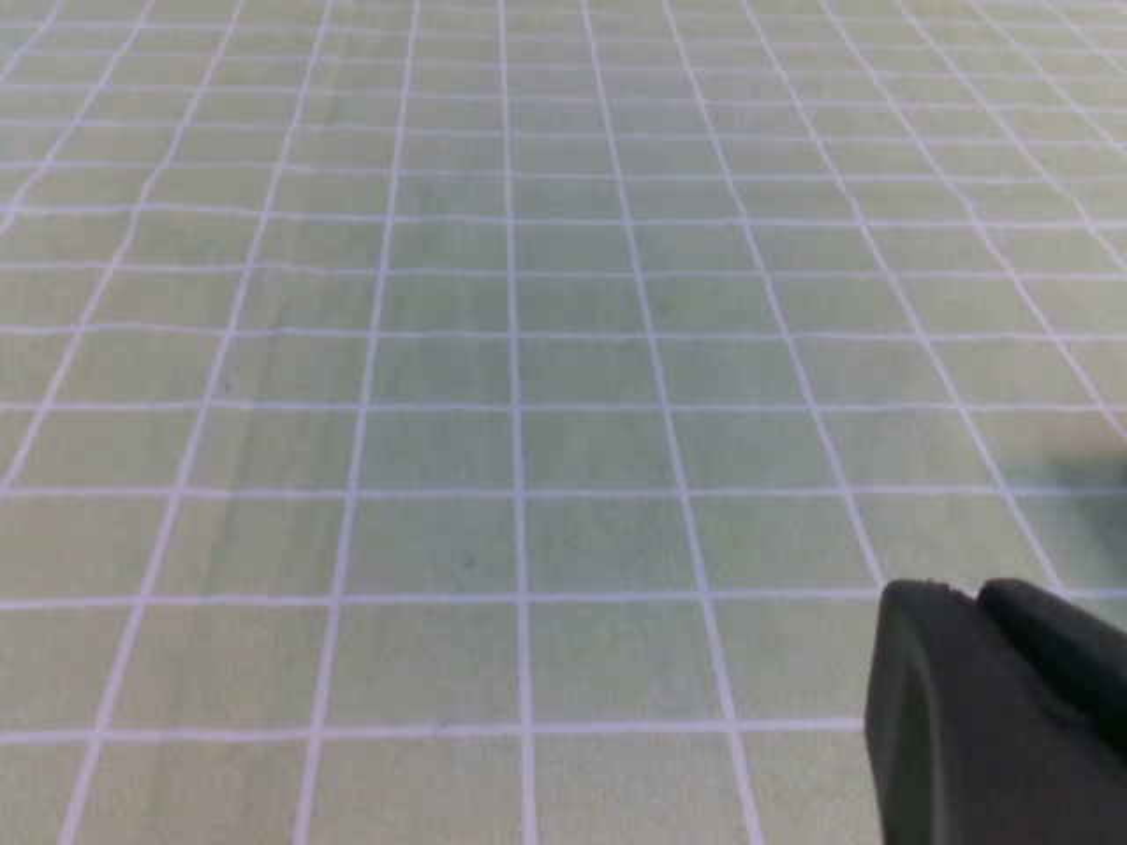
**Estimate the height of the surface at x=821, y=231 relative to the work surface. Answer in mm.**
Approximately 0 mm

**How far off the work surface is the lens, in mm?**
Approximately 216 mm

